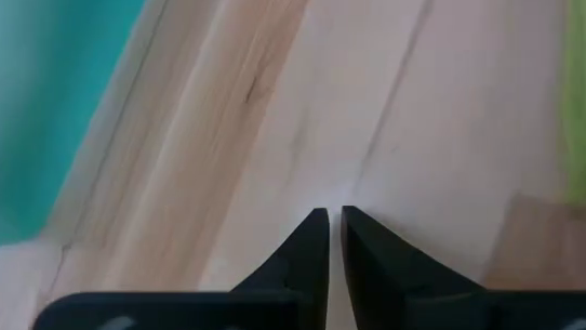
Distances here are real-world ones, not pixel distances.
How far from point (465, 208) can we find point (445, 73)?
42 millimetres

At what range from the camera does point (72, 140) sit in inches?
6.88

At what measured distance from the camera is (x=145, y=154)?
0.518 feet

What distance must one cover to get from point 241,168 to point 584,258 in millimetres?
108

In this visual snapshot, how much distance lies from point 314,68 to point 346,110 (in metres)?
0.023

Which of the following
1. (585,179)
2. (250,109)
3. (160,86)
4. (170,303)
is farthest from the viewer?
(160,86)

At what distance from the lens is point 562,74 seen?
0.093 m

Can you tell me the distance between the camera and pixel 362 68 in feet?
0.393

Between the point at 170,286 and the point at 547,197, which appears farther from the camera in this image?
the point at 170,286

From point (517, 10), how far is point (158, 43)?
148 millimetres

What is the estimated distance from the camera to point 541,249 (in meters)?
0.089

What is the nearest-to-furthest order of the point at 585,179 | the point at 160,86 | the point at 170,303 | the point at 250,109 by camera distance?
the point at 170,303
the point at 585,179
the point at 250,109
the point at 160,86

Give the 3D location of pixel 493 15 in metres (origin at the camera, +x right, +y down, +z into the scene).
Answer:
(0.061, -0.045, 0.103)

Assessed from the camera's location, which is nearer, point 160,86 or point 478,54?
point 478,54

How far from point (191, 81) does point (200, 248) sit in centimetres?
7.2

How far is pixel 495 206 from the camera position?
0.095 meters

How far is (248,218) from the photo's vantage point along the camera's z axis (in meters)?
0.131

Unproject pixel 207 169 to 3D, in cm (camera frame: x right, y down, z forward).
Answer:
(-3.5, 0.2, 14.2)

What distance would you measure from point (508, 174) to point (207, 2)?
0.141 m

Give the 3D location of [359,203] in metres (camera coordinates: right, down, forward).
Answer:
(0.021, 0.013, 0.113)

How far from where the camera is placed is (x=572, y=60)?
9.3 cm

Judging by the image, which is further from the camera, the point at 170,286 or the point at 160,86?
the point at 160,86

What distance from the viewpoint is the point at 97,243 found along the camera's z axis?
6.28 inches
